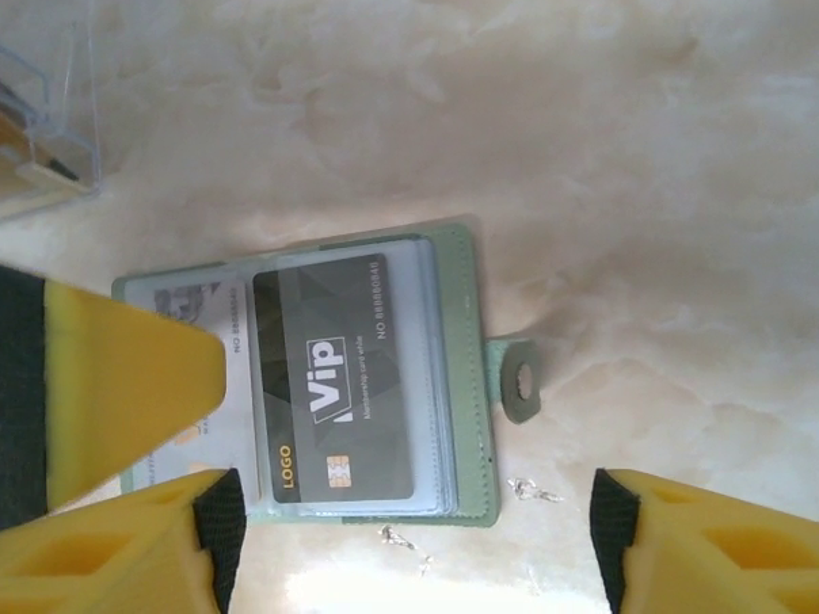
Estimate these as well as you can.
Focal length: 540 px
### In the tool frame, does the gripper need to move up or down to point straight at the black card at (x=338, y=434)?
down

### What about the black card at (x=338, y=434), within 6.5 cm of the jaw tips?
no

